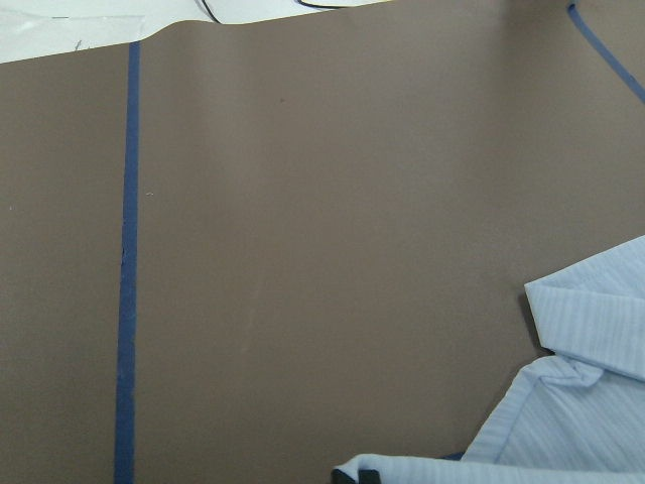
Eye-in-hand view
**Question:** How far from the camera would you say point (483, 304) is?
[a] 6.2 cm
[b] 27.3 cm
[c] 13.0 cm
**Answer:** b

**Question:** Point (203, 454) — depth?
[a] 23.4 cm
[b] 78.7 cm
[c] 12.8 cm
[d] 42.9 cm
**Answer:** a

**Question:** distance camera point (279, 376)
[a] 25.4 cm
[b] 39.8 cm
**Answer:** a

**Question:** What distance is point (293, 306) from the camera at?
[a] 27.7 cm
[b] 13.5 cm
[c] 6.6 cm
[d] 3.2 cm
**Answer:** a

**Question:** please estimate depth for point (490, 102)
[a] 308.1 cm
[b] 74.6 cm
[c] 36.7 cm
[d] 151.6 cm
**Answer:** c

